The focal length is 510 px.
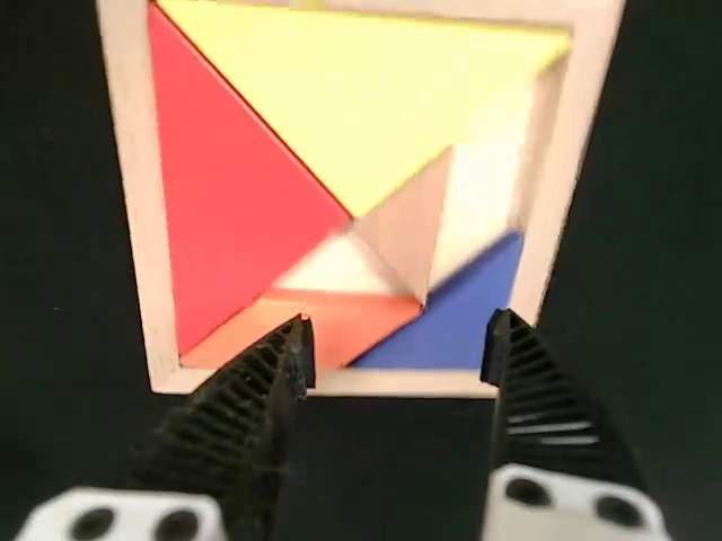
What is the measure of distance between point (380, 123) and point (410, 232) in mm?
34

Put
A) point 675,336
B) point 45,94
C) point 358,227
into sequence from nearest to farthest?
1. point 45,94
2. point 358,227
3. point 675,336

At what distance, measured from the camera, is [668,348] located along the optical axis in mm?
195

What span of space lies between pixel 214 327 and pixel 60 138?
0.067 m

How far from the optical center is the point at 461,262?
0.163 meters

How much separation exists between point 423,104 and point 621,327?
114mm

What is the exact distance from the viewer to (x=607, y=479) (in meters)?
0.079

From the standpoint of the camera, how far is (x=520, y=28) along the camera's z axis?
5.16 inches

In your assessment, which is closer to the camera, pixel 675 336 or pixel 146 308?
pixel 146 308

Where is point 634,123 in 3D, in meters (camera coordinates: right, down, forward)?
(0.082, -0.041, 0.150)

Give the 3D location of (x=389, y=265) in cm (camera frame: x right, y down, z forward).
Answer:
(1.1, 0.1, 15.9)

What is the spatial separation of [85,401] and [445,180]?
0.135 m

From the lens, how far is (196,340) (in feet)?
0.525

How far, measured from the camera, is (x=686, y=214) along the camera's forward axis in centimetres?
16.8

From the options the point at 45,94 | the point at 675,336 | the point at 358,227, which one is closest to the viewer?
the point at 45,94

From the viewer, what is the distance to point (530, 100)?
5.55 inches

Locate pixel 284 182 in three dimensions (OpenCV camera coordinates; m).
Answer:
(-0.019, -0.022, 0.139)

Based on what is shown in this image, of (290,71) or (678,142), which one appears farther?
(678,142)

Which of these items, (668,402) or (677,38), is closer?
(677,38)

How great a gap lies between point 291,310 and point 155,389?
0.052 m

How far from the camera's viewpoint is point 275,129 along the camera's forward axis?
0.133m

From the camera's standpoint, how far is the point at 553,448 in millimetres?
86

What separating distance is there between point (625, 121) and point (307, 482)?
168mm
